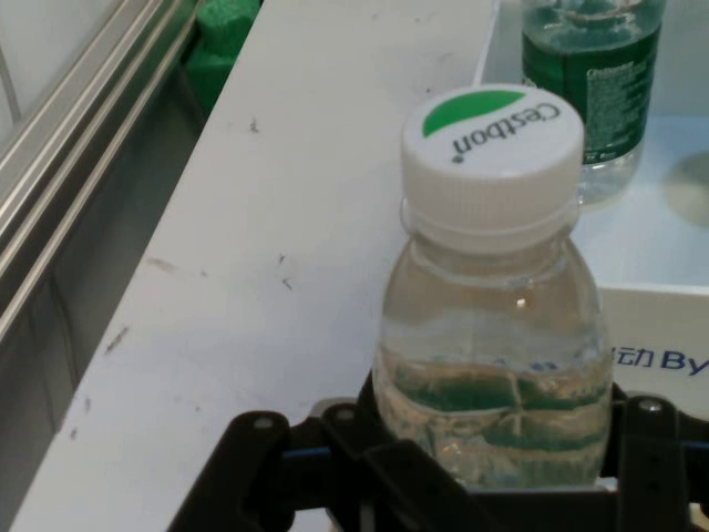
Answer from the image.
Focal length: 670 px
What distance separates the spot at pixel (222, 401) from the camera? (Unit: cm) 32.7
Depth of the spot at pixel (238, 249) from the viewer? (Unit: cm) 39.4
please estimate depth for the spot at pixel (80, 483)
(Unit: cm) 31.4
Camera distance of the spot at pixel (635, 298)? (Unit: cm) 22.8
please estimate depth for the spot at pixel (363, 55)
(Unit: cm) 49.9
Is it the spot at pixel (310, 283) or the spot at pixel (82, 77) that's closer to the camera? spot at pixel (310, 283)
